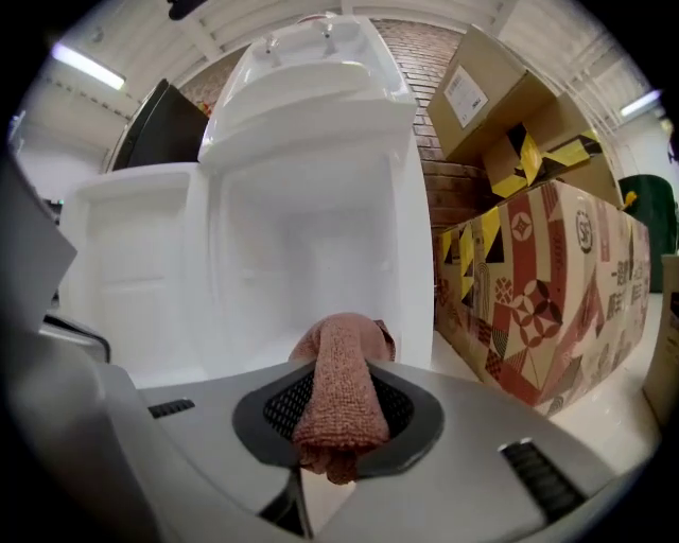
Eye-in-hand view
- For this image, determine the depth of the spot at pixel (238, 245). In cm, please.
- Somewhere near 21.6 centimeters.
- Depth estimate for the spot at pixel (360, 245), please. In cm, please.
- It's roughly 33.8 centimeters from the lens.
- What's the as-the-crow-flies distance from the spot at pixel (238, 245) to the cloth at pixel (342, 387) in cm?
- Around 23.8 centimeters, point to point.
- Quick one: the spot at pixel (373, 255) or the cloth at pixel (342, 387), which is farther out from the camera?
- That would be the spot at pixel (373, 255).
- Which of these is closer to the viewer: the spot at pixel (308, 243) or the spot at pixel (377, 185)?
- Should be the spot at pixel (377, 185).
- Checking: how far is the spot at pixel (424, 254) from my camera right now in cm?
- 16.1 centimeters.
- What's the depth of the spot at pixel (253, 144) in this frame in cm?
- The depth is 16.3 centimeters.
